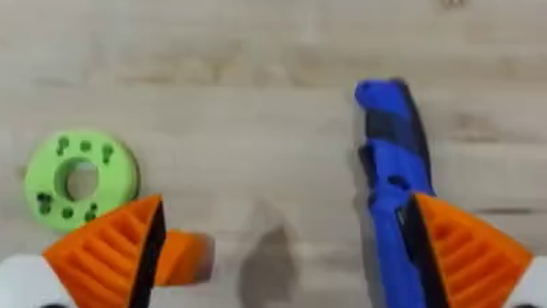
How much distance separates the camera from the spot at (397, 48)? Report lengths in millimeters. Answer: 447 mm.
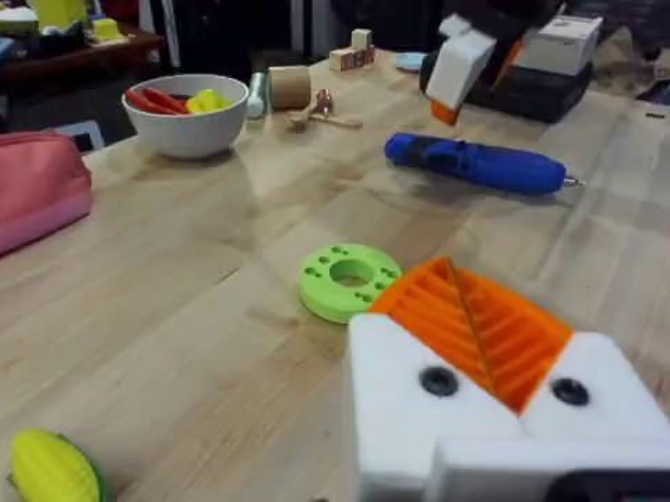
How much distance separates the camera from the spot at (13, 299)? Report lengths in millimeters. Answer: 425 mm.
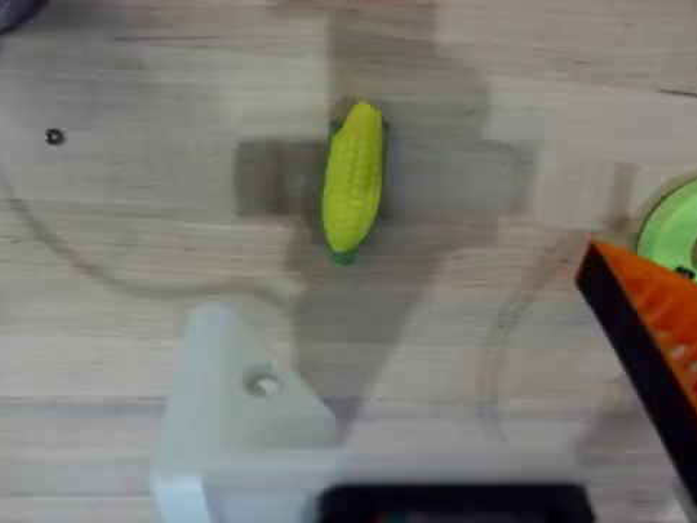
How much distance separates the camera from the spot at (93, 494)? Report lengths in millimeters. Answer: 366 mm.
